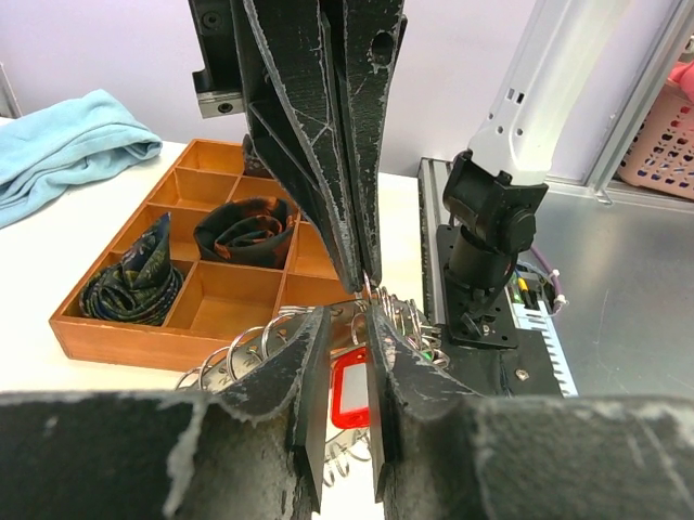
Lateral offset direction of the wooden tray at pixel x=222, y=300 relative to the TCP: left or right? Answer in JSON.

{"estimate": "left"}

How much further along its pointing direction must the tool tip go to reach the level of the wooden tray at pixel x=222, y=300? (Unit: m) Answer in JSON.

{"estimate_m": 0.156}

